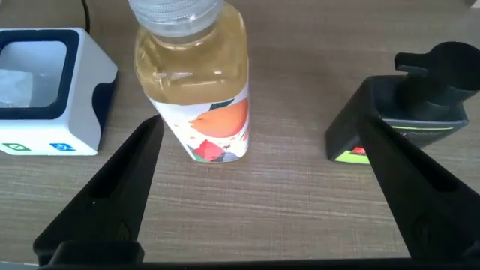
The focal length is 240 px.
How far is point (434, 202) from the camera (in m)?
0.071
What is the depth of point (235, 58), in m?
0.124
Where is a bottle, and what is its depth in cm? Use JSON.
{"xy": [190, 46], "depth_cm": 11.7}
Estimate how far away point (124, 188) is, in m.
0.079
